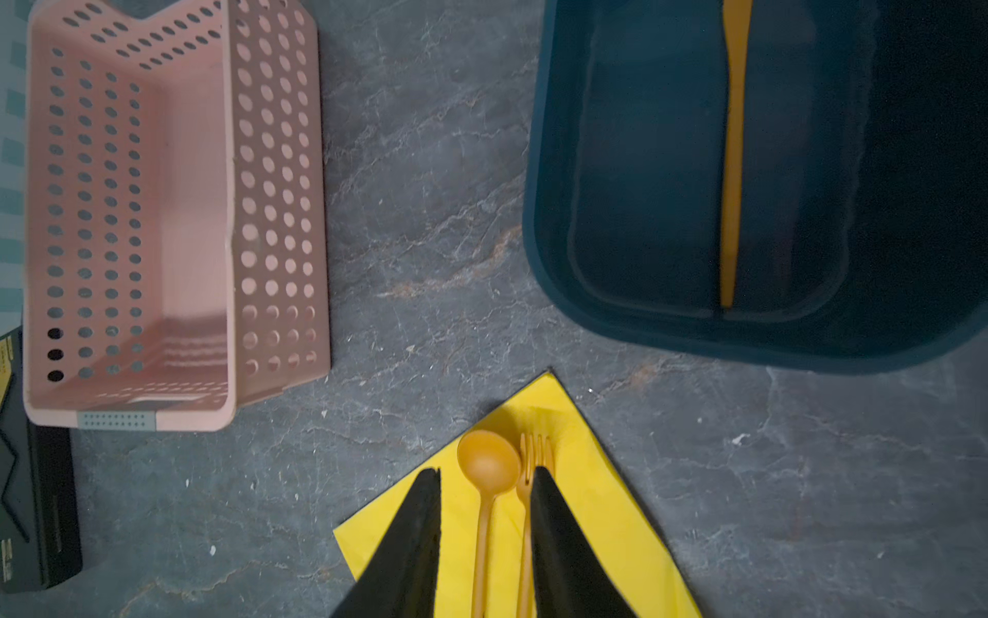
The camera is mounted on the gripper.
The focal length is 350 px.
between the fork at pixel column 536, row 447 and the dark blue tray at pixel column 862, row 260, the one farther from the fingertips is the dark blue tray.
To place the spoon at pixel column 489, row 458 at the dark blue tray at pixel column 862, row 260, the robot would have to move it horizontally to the right in the image.
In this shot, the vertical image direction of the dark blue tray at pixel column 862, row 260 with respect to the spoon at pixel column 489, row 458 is up.
